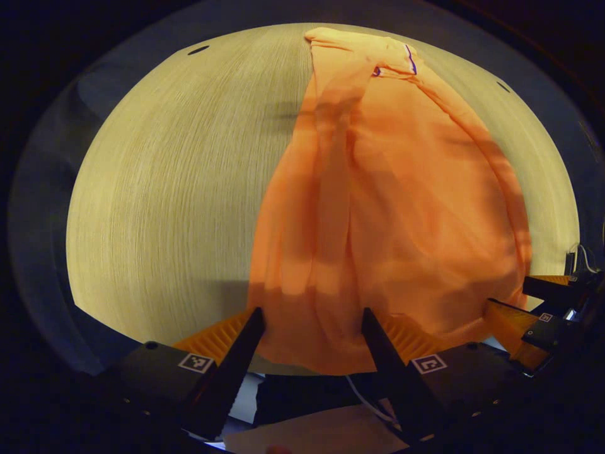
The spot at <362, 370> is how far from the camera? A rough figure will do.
11 cm.

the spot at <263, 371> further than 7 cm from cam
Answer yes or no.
Yes.

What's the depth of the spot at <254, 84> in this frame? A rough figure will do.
17 cm.

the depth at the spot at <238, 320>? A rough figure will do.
10 cm.

